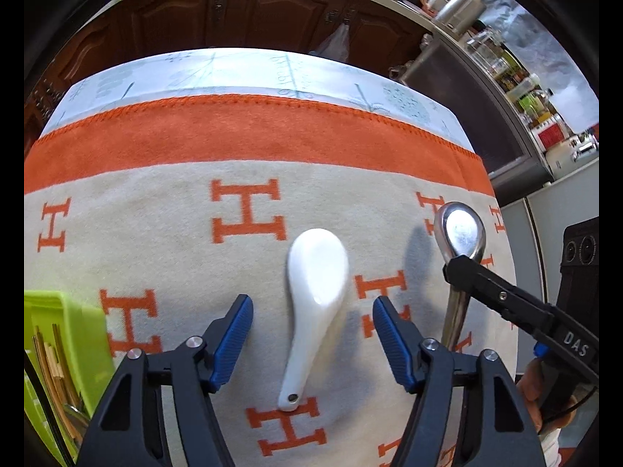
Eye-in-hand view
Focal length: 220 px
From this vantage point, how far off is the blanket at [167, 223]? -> around 11.7 cm
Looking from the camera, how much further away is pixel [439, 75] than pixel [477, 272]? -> around 43.0 cm
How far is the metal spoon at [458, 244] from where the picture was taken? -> around 11.4 cm
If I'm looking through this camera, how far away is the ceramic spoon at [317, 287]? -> around 12.2 cm
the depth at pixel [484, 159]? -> around 48.6 cm
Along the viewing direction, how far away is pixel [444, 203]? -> around 20.1 cm
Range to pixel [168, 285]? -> around 11.0 cm
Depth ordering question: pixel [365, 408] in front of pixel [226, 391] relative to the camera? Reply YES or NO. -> NO
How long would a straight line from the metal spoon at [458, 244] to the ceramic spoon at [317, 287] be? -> around 9.1 cm
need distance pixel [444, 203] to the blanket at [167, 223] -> around 24.8 cm
